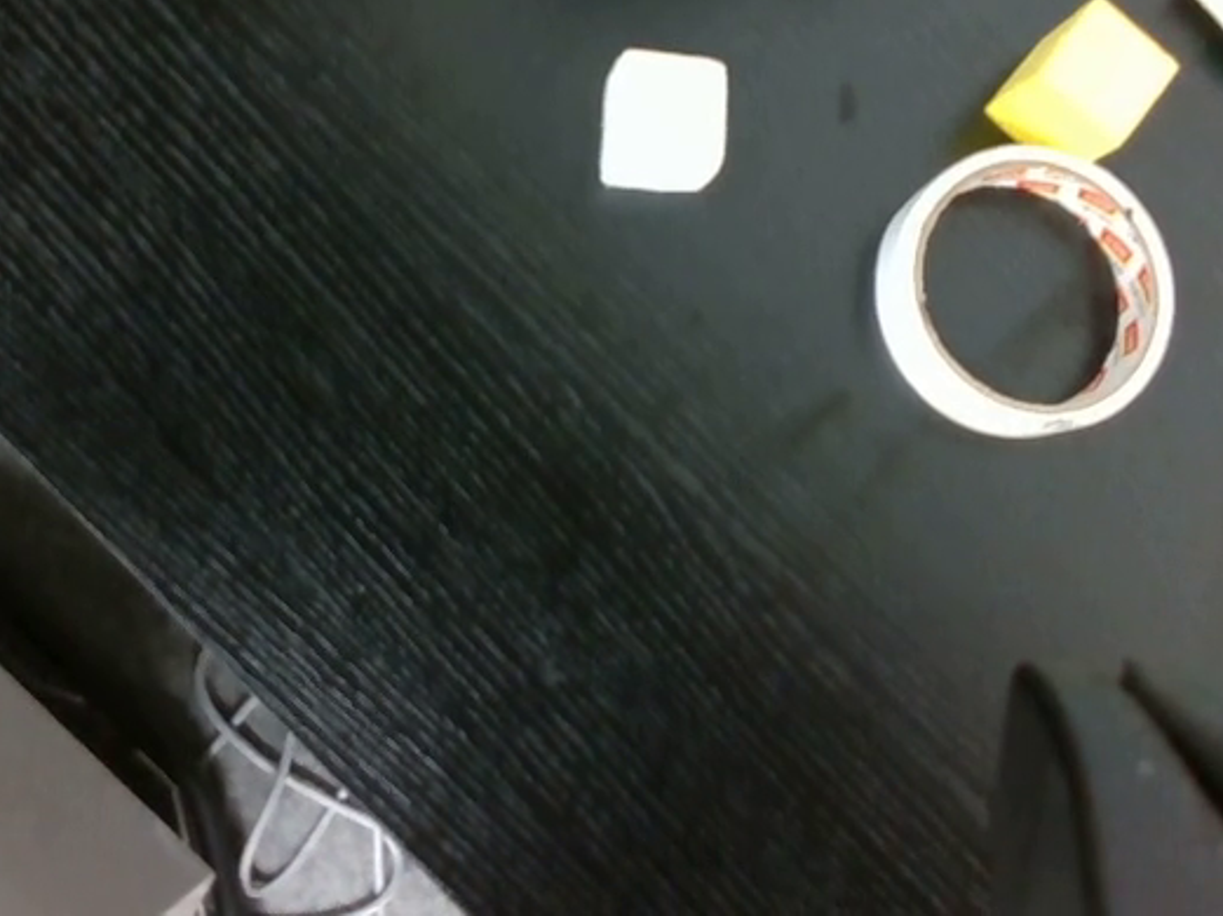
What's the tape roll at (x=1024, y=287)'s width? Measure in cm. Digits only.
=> 9.5
